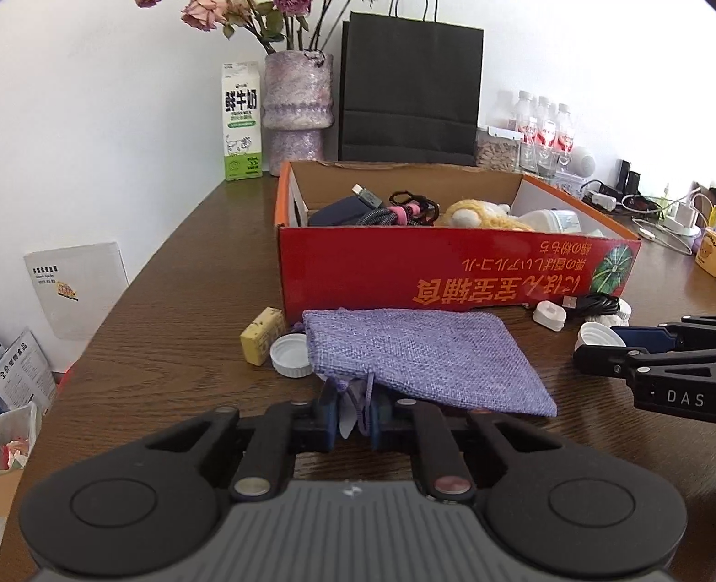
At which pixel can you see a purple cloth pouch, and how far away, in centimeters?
[425, 353], 17.8 centimeters

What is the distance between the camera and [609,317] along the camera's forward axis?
22.1 centimetres

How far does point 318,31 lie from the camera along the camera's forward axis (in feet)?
1.477

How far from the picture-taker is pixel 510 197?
1.449 feet

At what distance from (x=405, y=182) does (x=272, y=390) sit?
318 mm

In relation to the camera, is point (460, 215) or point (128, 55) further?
point (128, 55)

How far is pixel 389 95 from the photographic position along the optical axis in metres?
0.537

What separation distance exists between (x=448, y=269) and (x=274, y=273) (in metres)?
0.152

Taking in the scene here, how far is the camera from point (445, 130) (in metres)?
0.572

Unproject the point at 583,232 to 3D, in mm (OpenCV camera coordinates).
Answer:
(255, -68, 323)

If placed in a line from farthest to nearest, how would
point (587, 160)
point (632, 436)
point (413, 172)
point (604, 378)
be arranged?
point (587, 160) > point (413, 172) > point (604, 378) > point (632, 436)

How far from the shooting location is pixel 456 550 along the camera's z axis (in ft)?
0.131

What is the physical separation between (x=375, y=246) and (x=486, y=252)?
7.6 cm

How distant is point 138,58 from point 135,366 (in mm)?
722

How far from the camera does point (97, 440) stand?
0.132m

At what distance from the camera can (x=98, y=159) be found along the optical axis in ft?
1.962

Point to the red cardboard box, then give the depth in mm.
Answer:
[448,275], 221 mm

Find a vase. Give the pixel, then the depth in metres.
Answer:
(298, 110), 0.524 metres

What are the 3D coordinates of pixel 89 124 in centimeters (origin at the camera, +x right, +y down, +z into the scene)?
(-63.1, -40.1, 54.7)

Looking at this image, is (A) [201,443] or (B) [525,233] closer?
(A) [201,443]

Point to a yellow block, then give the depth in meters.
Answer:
[261,334], 0.188 meters
